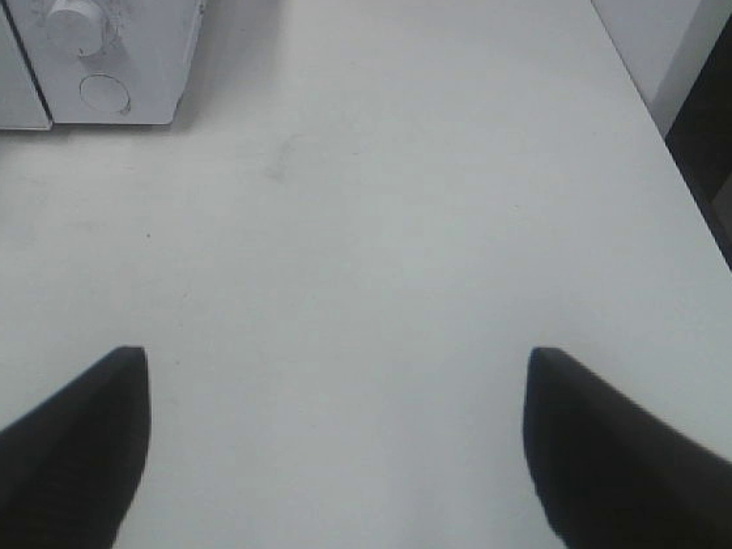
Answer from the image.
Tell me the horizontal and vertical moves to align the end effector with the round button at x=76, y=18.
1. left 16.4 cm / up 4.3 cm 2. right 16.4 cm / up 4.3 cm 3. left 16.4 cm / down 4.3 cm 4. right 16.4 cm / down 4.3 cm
1. left 16.4 cm / up 4.3 cm
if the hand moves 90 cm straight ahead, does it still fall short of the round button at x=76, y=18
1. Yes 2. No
2. No
